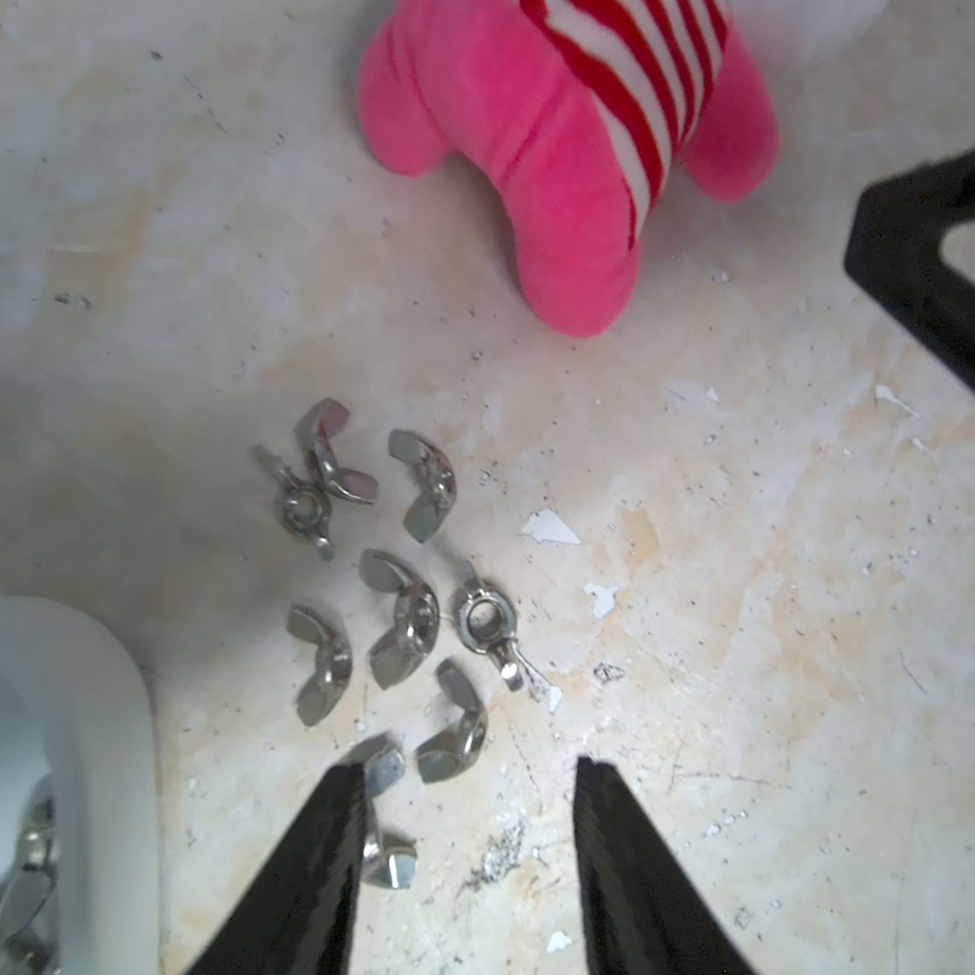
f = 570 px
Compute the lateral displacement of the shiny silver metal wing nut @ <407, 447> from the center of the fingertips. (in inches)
1.0 inches left.

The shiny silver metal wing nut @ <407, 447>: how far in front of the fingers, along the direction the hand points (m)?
0.110 metres.

